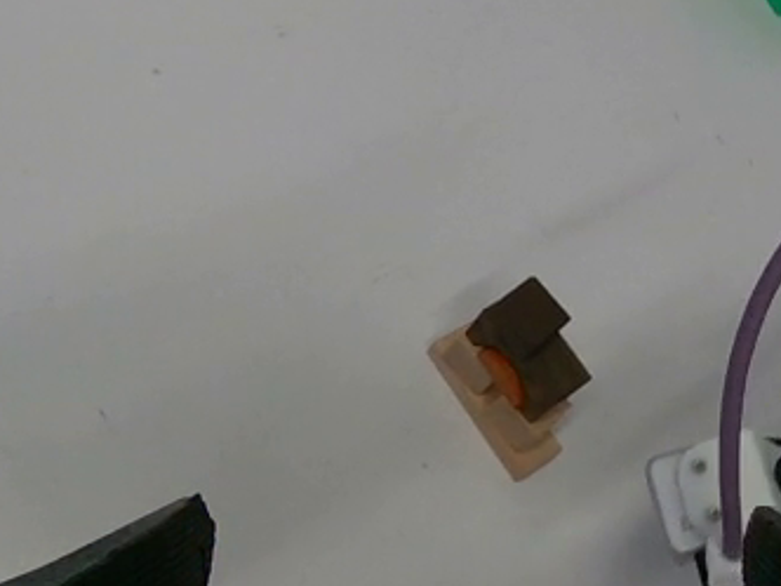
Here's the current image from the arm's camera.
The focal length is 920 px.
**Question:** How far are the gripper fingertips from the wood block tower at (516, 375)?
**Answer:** 12.5 in

